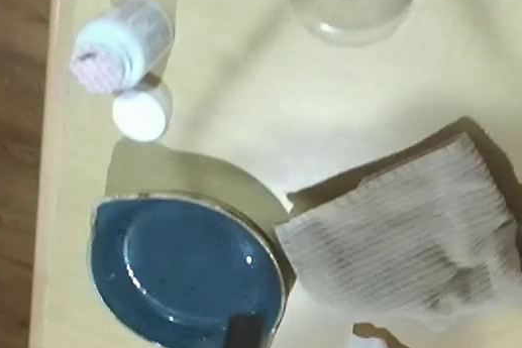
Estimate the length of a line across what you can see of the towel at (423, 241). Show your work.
Real size ≈ 13.2 cm
Edges: (390, 169), (459, 316)
Size in the image = √((459 − 390)² + (316 − 169)²) = 162 px
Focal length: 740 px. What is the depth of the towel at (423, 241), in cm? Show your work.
Depth = focal length × real size ÷ size in the image = 740 × 13.2 ÷ 162 = 60.3 cm
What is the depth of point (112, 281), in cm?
68.8
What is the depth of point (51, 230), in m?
0.696
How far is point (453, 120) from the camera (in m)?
0.568
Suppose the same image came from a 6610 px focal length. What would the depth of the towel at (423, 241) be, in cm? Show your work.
Depth = focal length × real size ÷ size in the image = 6610 × 13.2 ÷ 162 = 538.6 cm
